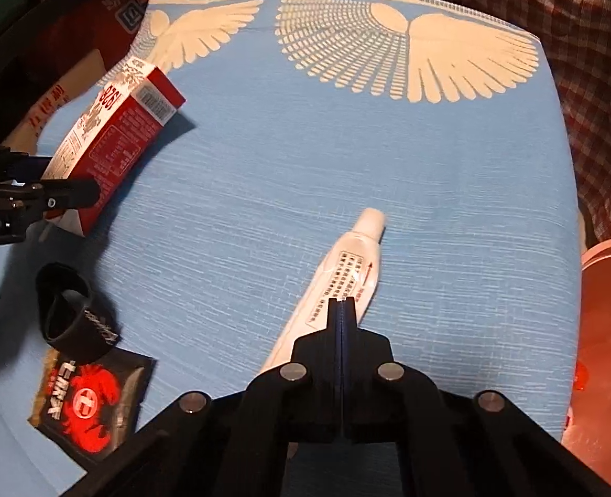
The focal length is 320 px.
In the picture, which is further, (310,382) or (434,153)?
(434,153)

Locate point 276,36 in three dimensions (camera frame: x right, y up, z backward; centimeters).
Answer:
(-3.3, 20.2, -26.2)

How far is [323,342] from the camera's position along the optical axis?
0.096m

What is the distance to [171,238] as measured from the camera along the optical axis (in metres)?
0.174

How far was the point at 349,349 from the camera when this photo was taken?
9.3 cm

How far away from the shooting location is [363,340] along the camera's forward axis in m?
0.096

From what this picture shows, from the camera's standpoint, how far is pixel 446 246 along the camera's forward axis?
14.0 centimetres

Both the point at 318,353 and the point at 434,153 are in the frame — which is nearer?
the point at 318,353

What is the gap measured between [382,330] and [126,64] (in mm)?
228

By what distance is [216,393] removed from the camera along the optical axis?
5.04 inches

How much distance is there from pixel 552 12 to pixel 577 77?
0.410 ft

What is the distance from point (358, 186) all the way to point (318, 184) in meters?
0.022

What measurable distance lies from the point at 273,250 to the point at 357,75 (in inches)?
6.09

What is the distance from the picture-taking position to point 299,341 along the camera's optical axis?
0.098m

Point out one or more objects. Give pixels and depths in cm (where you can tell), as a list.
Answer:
- black ring [72, 312]
- black sachet [88, 403]: 12.4 cm
- white tube [340, 275]: 13.9 cm

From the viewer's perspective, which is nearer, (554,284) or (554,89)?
(554,284)

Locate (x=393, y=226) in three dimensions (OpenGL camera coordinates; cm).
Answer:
(4.2, 1.1, -15.1)

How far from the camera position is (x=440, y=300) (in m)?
0.128
